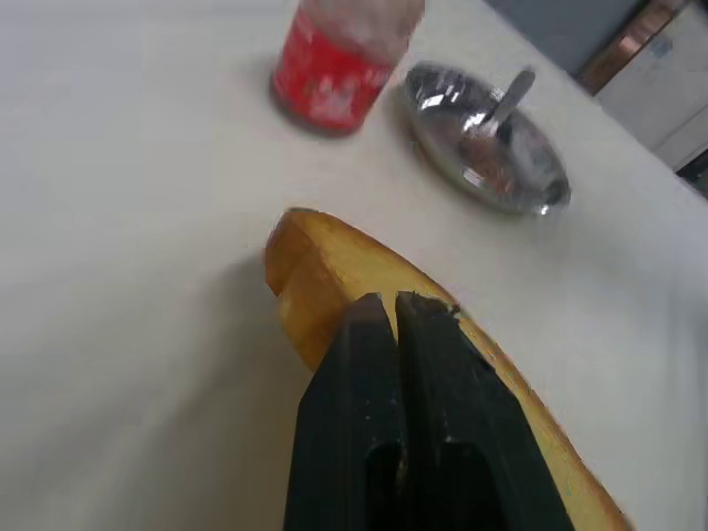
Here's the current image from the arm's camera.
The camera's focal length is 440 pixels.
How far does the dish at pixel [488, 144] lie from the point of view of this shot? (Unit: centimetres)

I'd estimate 34.1 centimetres.

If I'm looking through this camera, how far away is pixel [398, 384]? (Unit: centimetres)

Approximately 6.5 centimetres.

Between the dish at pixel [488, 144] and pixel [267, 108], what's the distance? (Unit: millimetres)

My estimate is 182 millimetres.

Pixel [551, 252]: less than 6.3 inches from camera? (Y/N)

N.

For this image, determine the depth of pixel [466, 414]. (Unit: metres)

The depth is 0.060 metres.

